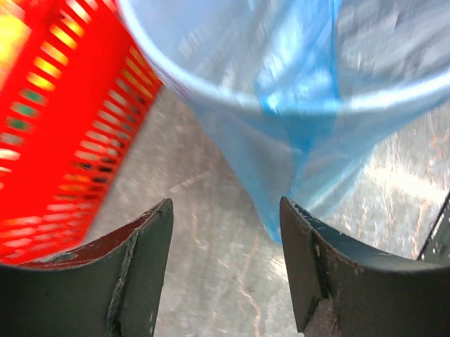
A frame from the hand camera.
Operator: distance camera the basket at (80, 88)
Measure in cm.
Robot: 30.9 cm
Operator: is the gripper right of the basket
True or false?
Robot: true
